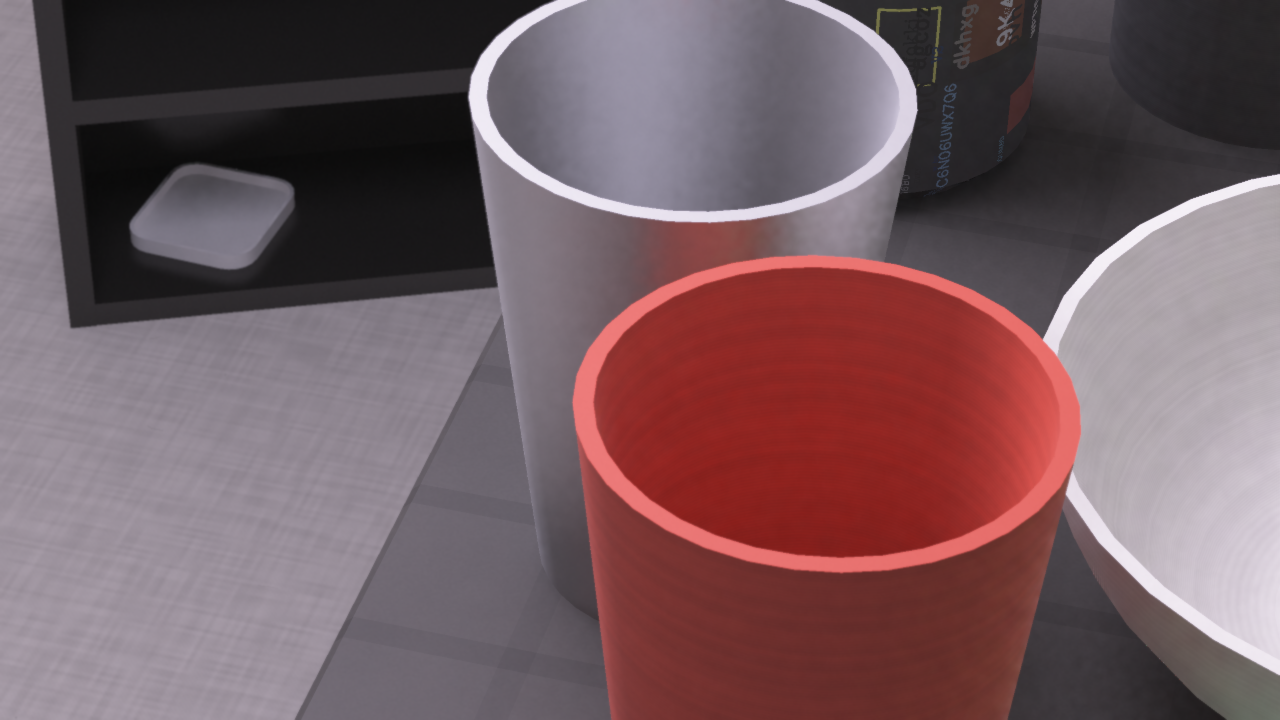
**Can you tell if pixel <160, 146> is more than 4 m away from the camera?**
no

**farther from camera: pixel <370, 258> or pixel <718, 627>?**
pixel <370, 258>

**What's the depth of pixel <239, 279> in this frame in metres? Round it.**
2.1 m

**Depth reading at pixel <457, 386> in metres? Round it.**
2.1 m

